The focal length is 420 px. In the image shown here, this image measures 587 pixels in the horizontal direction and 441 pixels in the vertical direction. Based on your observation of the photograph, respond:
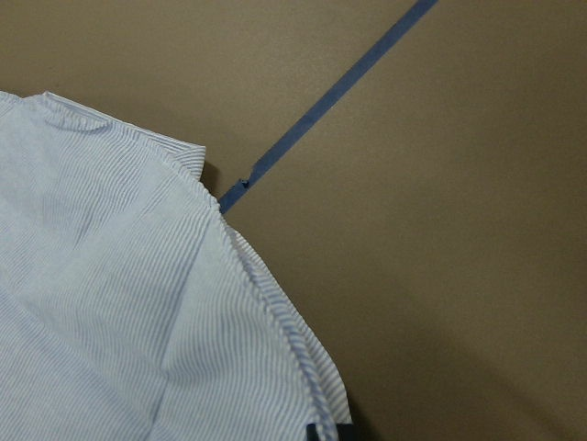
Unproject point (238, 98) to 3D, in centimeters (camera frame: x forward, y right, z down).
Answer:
(28.9, -3.8, -8.2)

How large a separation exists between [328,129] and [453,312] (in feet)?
0.422

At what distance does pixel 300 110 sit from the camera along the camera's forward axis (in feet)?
0.895

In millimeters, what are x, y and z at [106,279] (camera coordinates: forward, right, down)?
(236, -105, 34)

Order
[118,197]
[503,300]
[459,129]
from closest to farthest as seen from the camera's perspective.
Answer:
[503,300]
[459,129]
[118,197]

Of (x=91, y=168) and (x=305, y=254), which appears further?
(x=91, y=168)

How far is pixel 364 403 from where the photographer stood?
0.719 feet

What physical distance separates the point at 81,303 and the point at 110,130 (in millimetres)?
123

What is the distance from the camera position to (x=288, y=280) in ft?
0.805

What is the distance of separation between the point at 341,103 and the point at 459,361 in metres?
0.162

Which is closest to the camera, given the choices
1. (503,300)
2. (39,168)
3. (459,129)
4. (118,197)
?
(503,300)

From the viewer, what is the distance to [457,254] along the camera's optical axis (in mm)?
224

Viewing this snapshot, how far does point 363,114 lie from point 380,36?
0.055 m

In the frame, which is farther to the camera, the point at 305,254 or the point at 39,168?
the point at 39,168

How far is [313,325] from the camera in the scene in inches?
9.29

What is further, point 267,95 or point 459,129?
point 267,95

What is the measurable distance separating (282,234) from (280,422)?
0.107 meters

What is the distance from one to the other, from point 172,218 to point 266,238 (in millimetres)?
56

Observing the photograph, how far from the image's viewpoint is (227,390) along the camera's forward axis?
198 millimetres

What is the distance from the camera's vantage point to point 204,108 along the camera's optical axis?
295 mm

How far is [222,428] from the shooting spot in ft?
0.650

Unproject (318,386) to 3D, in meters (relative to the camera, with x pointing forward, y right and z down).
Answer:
(0.167, 0.009, 0.066)

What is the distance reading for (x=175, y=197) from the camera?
24.3 cm
